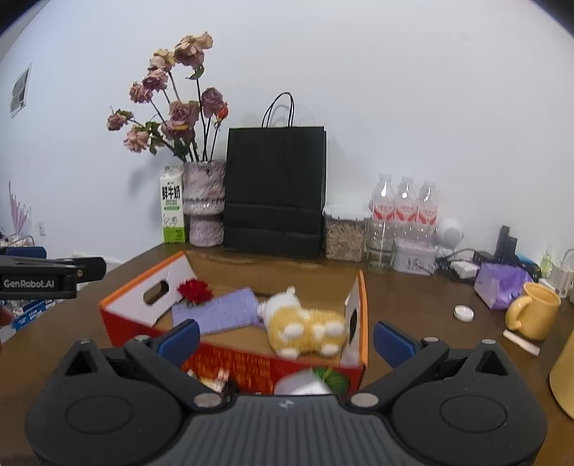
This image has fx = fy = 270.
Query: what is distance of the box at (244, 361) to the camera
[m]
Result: 0.249 m
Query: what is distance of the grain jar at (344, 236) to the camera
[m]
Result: 0.652 m
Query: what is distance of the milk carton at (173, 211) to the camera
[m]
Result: 0.748 m
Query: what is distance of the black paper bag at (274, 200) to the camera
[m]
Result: 0.659 m
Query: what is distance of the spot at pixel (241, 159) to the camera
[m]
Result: 0.646 m
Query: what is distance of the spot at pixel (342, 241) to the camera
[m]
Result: 0.658 m
